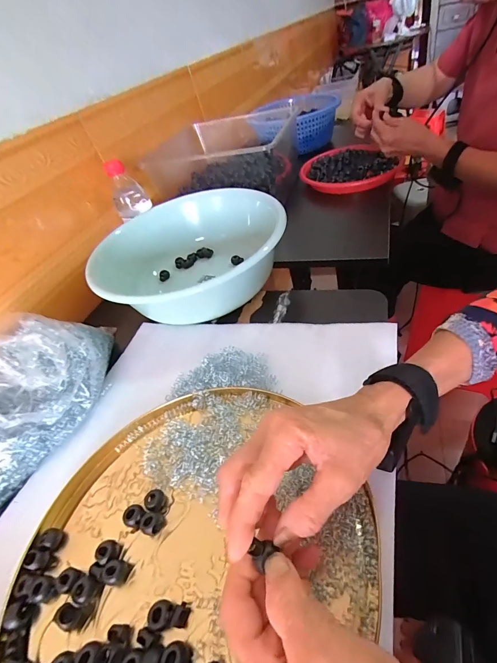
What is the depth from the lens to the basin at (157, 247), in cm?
53.8
